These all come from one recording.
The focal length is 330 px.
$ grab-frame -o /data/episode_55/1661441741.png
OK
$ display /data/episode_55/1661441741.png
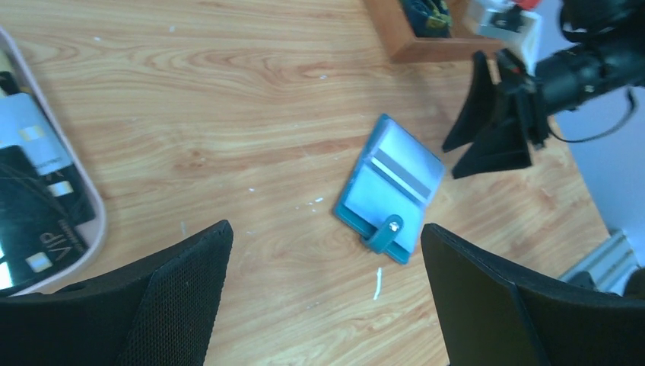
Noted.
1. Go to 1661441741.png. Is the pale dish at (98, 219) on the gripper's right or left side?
Left, as far as I can tell.
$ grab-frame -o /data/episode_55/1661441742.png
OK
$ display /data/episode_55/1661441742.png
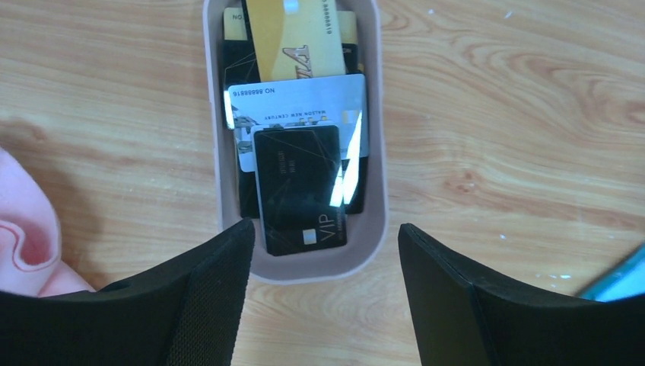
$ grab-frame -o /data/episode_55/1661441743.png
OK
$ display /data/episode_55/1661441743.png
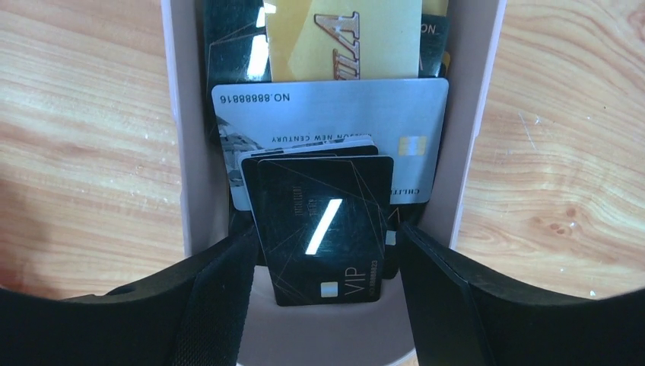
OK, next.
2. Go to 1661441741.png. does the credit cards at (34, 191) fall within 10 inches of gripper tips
Yes.
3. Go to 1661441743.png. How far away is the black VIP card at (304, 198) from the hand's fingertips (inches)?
It's 0.9 inches.
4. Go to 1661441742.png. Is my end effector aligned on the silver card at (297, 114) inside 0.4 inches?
No.
